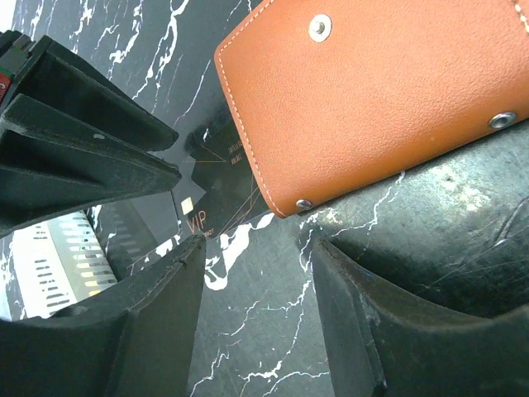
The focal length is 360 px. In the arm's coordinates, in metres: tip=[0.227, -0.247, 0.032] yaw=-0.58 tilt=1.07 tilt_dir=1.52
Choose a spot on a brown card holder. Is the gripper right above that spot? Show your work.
Brown card holder: pixel (369, 83)
Spot straight below the gripper: (289, 239)
Error right in the image ≈ 0.049 m
Error up in the image ≈ 0.056 m
Image right, in the arm's axes = (cos(yaw), sin(yaw)) = (cos(-0.58), sin(-0.58)) = (0.836, -0.548)
Image up, in the arm's axes = (-sin(yaw), cos(yaw)) = (0.548, 0.836)
Move = error right · image right + error up · image up = 0.049 · (0.836, -0.548) + 0.056 · (0.548, 0.836) = (0.072, 0.020) m
Goal = tip + move = (0.227, -0.247) + (0.072, 0.020) = (0.299, -0.227) m
Distance to move = √(0.072² + 0.020²) = 0.075 m
Lined up (within 0.02 m)? 0.075 ≥ 0.02, so no
